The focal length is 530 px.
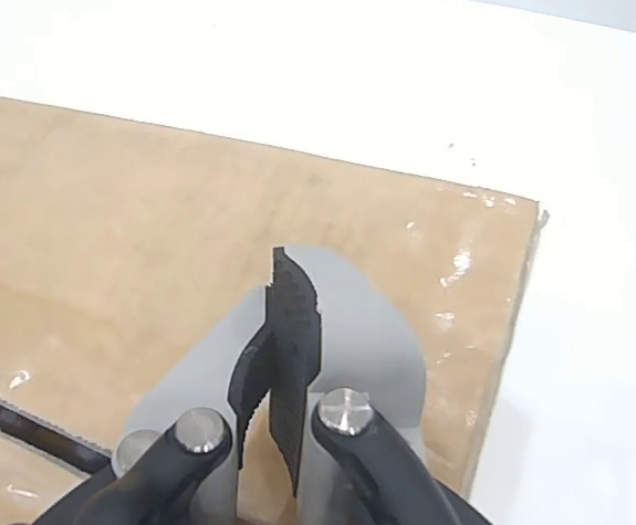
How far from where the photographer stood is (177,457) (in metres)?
0.078

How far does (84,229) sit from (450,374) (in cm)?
13.6

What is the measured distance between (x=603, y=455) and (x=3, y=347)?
0.291m

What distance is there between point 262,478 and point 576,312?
0.253m

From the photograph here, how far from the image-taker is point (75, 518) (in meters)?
0.069

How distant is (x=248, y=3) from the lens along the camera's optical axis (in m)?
0.493

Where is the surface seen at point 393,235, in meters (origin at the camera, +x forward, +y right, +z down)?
(0.170, 0.021, -0.007)

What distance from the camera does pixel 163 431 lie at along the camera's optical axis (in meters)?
0.086

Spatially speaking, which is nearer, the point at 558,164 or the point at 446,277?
the point at 446,277

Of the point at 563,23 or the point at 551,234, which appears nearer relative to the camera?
the point at 551,234

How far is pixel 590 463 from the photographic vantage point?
280mm

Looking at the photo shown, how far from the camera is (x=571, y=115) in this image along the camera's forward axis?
0.387m

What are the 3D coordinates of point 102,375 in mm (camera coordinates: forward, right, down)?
(161, -70, 36)

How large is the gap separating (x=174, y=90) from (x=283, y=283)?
392 millimetres

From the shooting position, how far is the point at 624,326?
1.026ft

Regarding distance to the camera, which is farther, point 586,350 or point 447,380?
point 586,350

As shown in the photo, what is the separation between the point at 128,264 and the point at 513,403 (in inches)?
8.92

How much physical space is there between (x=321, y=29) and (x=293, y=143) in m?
0.125

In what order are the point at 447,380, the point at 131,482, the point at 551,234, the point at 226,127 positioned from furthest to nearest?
the point at 226,127 → the point at 551,234 → the point at 447,380 → the point at 131,482

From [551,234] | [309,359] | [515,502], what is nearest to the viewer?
[309,359]

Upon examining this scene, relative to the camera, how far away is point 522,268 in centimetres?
15.9

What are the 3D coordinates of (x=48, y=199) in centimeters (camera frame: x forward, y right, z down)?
(19.8, -10.6, -2.4)

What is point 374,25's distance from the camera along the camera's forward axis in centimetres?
45.6
